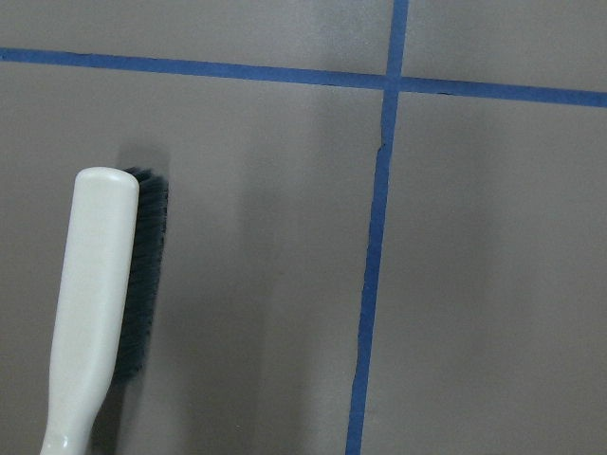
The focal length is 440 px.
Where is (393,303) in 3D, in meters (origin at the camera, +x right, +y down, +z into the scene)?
(0.060, 0.053, 0.300)

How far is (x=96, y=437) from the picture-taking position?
0.32 meters

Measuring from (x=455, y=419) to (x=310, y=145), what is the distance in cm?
21.1

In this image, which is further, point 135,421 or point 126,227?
point 135,421

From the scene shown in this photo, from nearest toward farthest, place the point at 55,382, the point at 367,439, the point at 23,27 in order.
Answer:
the point at 55,382 → the point at 367,439 → the point at 23,27

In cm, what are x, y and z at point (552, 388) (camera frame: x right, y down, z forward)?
(16.5, 10.8, 29.1)

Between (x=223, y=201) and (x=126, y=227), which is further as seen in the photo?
(x=223, y=201)

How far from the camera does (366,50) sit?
0.994 ft

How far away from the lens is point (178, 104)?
1.027 feet

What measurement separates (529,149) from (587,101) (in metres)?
0.05

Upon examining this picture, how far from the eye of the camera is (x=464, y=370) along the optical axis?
29.5 cm

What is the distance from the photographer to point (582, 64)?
292mm

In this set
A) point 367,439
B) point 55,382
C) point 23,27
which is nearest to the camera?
point 55,382

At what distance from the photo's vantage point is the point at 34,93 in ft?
1.06

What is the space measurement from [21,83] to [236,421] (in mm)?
292

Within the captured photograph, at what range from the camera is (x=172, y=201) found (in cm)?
31.3

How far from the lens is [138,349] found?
314 millimetres

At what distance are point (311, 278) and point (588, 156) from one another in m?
0.20

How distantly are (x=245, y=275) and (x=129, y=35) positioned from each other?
19.3 centimetres

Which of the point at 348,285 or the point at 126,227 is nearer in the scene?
the point at 126,227

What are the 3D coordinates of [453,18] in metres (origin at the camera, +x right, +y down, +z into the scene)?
(0.102, -0.142, 0.299)

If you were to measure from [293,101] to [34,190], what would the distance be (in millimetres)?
200

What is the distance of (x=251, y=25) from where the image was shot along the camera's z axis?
1.016 feet
